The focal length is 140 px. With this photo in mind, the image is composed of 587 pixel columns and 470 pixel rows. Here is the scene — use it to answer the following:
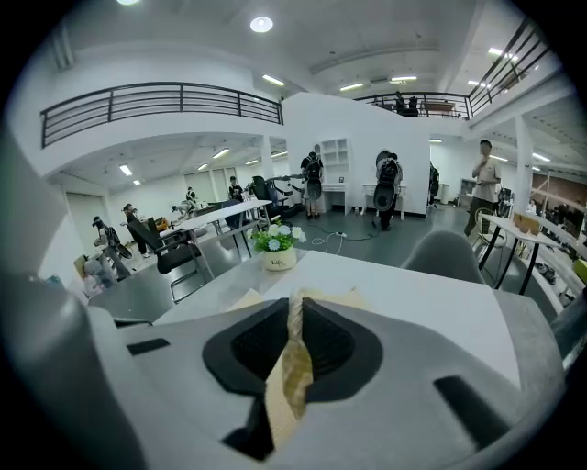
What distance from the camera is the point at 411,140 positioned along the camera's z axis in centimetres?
223.3

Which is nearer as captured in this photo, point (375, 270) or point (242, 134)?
point (375, 270)

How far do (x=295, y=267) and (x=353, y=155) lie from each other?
11.915 feet

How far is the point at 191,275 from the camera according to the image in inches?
66.43

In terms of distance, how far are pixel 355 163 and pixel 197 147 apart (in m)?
4.596

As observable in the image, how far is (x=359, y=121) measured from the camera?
8.824ft

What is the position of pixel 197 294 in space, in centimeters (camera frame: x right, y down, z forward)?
(-34.7, 23.2, 41.2)

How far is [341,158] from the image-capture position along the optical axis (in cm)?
326.1

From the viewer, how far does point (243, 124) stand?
9.989ft

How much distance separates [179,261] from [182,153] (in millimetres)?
4178

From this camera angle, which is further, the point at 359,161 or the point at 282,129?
the point at 282,129

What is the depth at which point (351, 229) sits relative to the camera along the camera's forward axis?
2581 mm

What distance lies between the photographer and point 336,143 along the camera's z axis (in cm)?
313.7

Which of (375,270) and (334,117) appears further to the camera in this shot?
(334,117)

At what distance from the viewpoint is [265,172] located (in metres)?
3.949

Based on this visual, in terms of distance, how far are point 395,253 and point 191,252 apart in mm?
2603

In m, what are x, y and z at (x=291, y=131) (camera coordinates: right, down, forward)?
(-0.100, -3.148, 3.915)
